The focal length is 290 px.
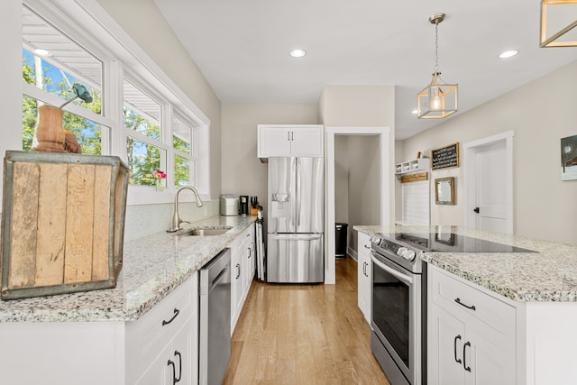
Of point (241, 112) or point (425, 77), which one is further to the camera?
point (241, 112)

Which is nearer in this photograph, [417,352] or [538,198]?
[417,352]

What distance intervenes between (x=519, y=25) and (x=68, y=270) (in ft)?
11.5

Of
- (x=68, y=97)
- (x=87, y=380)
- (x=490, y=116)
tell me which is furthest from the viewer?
(x=490, y=116)

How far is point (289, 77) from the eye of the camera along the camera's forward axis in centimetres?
359

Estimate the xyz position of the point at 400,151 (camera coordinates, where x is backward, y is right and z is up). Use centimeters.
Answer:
(-795, 310, 115)

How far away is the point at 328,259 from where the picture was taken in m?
3.88

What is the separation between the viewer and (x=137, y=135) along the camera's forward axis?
2.14 metres

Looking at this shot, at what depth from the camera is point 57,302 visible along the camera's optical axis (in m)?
0.76

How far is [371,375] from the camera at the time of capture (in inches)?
74.3

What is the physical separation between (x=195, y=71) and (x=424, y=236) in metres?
2.85

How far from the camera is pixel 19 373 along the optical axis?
0.72m

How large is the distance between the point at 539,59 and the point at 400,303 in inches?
130

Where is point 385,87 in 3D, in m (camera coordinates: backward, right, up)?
(-3.92, 1.32, 1.44)

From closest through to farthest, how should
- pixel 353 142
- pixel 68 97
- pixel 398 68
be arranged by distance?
pixel 68 97 < pixel 398 68 < pixel 353 142

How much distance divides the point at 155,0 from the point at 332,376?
9.62ft

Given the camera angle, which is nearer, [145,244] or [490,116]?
[145,244]

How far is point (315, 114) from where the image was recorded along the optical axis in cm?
471

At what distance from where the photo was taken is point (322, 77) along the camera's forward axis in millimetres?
3600

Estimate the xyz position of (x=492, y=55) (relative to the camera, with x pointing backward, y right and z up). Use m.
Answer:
(-3.03, 2.15, 1.44)

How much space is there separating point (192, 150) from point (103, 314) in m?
3.21

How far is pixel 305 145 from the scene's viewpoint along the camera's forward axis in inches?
152

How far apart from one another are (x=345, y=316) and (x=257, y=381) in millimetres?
1218
